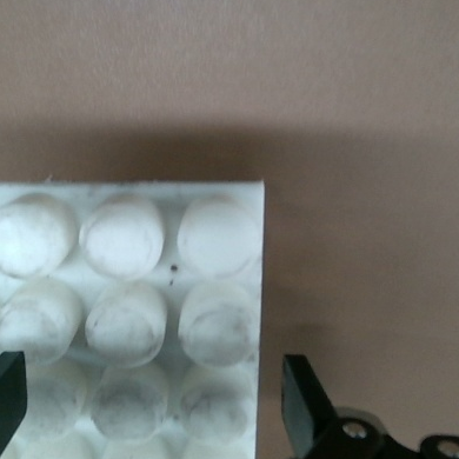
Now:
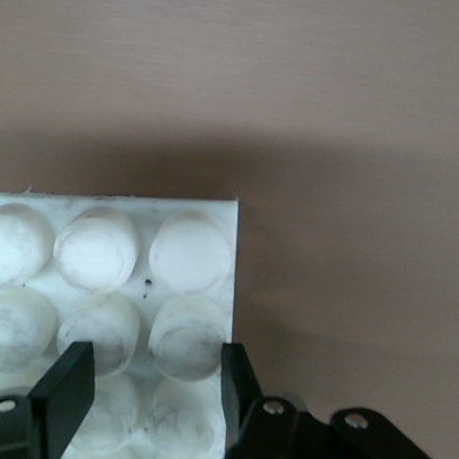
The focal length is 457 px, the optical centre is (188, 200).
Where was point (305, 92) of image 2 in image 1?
[79, 50]
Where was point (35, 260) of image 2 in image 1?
moved
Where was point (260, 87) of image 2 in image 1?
[34, 49]
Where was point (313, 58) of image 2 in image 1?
[82, 14]
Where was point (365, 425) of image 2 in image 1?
on the gripper
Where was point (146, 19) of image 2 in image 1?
out of view
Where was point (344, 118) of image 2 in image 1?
[122, 74]
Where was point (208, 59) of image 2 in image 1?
out of view
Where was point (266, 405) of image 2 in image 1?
on the gripper
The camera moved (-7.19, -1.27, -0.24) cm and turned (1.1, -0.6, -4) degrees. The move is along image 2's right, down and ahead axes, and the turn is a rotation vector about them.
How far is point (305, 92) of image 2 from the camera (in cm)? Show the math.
In image 1: (79, 50)
Lens distortion: small
With the camera's turn undone = (79, 50) rotated by (-1.1, 0.6, 4) degrees = (95, 53)
Parallax in x = 95 - 305 = -210 px
Pixels from centre = 95 - 188 = -93 px
Depth = (focal length * move right - pixels from centre * move ahead) / parallax = (457 * (-7.19) - (-93) * (-0.24)) / (-210) = (-3285.83 - 22.32) / (-210) = -3308.15 / (-210) = 15.8 cm
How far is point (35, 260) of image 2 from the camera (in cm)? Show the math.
In image 1: it moved, so can't triangulate
Depth ~ 14.9 cm
